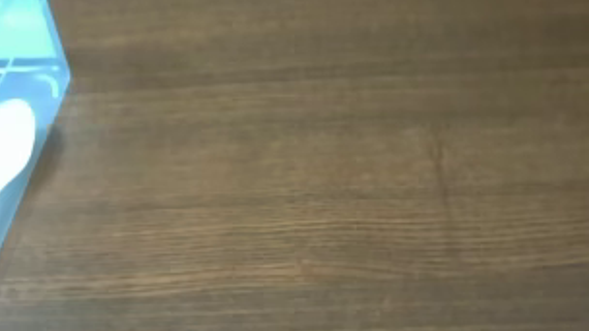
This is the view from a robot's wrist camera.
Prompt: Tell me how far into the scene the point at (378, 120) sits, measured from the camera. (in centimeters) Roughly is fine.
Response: 37

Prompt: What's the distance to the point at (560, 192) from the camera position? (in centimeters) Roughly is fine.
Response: 33

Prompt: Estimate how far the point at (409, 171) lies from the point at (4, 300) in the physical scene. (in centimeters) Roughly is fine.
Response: 21

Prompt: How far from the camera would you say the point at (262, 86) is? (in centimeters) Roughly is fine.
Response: 40

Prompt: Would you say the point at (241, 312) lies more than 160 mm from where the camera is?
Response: yes

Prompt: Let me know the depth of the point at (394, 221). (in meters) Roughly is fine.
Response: 0.32

